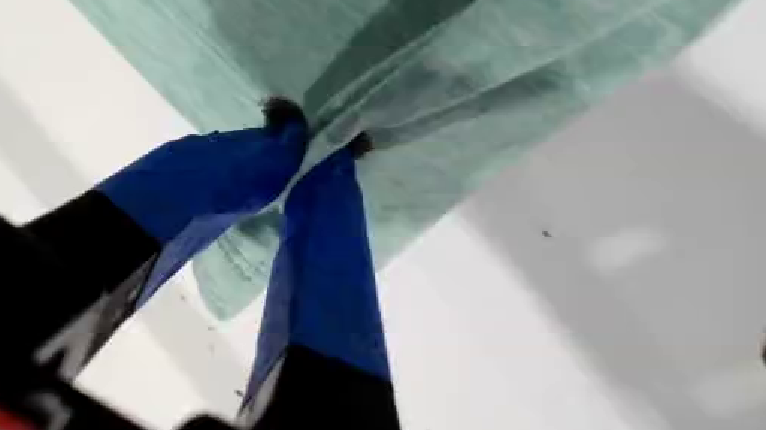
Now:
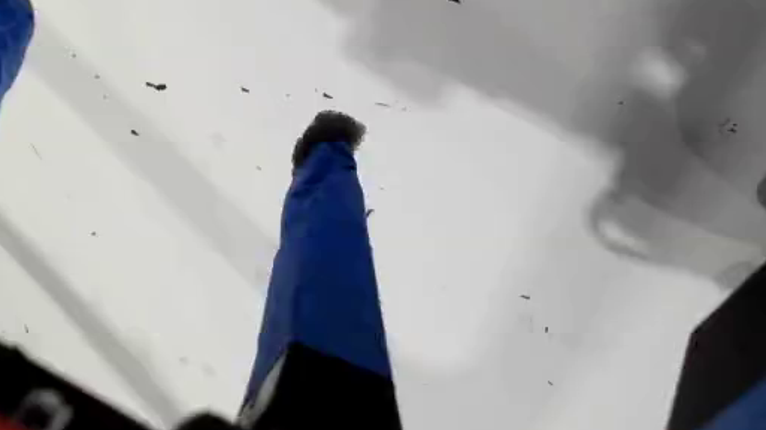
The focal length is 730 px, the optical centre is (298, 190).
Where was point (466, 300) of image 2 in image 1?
out of view
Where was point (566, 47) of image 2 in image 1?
out of view
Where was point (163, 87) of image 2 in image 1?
hidden
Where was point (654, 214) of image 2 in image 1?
out of view
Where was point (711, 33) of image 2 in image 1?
out of view
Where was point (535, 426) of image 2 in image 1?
out of view
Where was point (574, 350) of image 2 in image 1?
out of view
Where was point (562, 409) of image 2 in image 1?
out of view
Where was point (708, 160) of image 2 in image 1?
out of view
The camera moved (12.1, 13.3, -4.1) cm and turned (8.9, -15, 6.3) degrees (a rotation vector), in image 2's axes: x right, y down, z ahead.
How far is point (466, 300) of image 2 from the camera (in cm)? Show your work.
Same point in image 1: out of view, so can't triangulate
Estimated depth: about 22.3 cm
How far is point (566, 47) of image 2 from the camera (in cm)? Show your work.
Same point in image 1: out of view, so can't triangulate
Estimated depth: about 16.7 cm
